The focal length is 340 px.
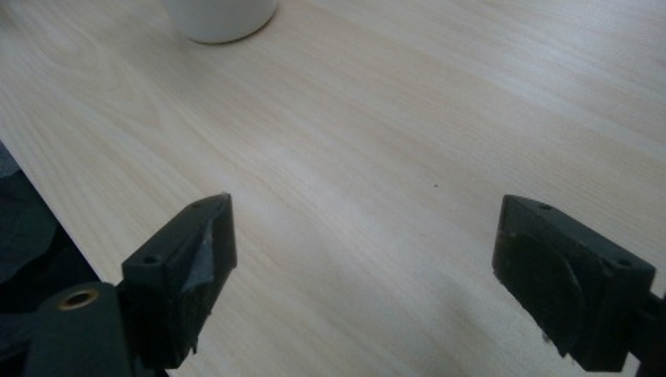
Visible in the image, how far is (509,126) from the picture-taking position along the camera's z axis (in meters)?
0.168

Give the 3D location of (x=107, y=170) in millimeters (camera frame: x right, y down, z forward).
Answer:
(-116, -10, 175)

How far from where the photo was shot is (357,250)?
0.472 feet

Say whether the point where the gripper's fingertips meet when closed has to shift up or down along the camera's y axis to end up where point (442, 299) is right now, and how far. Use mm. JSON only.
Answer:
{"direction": "down", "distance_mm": 34}

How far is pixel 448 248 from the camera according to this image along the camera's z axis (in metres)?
0.141

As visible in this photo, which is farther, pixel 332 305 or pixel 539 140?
pixel 539 140

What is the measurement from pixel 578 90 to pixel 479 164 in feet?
0.239

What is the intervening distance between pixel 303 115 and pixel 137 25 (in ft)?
0.502

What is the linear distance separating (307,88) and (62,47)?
18.4 cm

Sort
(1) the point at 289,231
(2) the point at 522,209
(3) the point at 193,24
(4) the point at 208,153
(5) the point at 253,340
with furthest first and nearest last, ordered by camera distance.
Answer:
(3) the point at 193,24 > (4) the point at 208,153 > (1) the point at 289,231 > (5) the point at 253,340 > (2) the point at 522,209

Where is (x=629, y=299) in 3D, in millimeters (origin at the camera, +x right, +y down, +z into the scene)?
(56, 21, 64)

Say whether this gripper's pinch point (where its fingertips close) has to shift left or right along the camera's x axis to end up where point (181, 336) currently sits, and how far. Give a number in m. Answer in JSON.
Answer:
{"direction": "left", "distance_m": 0.039}

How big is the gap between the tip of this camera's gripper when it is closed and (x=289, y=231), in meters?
0.048

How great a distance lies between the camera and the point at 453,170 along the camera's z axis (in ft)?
0.521

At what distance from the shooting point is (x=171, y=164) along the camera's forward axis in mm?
174

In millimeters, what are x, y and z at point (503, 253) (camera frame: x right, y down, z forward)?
(48, 18, 95)

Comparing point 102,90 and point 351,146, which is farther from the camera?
point 102,90

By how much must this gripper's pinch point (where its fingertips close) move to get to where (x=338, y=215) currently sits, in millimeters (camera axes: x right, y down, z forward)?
(-6, 4, 40)

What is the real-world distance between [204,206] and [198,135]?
0.106 metres

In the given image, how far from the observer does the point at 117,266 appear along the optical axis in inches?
5.80

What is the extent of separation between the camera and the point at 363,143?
0.560 feet

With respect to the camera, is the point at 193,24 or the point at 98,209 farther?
the point at 193,24

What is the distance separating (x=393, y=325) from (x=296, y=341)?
3.7cm

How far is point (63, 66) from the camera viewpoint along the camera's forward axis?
0.224 metres

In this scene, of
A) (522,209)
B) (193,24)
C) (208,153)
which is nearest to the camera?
(522,209)

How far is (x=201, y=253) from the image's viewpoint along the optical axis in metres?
0.078

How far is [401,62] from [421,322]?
5.58 inches
